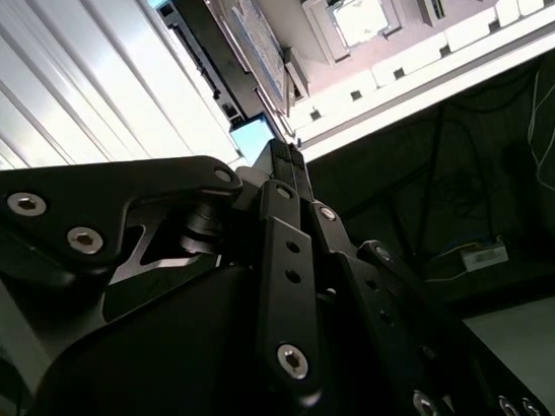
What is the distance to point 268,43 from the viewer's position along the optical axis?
27.6 centimetres

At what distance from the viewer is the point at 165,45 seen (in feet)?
1.09

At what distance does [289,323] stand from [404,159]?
4.364 feet

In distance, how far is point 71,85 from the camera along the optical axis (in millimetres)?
352

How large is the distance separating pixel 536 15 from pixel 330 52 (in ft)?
0.55

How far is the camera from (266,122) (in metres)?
0.20

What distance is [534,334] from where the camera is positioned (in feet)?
5.10

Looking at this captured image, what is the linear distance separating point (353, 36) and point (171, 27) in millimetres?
177

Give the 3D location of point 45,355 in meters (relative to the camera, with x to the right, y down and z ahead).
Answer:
(-0.037, 0.024, 0.063)

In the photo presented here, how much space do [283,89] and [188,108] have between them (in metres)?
0.14

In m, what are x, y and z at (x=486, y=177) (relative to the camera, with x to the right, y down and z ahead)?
(0.701, -0.105, 1.371)

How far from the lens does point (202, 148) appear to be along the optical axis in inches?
15.37

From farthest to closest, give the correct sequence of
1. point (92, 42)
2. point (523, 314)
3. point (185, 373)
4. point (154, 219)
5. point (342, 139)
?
point (523, 314) > point (342, 139) > point (92, 42) > point (154, 219) > point (185, 373)

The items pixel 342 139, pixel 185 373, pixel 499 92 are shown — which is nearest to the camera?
pixel 185 373

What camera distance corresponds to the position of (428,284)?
1.64 m

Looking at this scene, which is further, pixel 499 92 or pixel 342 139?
pixel 499 92

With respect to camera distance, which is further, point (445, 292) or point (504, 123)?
point (445, 292)

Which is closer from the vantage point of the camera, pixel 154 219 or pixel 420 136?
pixel 154 219

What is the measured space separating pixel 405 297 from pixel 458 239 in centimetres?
154.9

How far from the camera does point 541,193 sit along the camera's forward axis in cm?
140.6

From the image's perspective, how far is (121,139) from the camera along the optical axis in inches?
15.11

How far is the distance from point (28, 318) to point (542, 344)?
1822mm

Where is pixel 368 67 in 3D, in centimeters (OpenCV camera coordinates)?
(7.7, -11.9, 33.8)
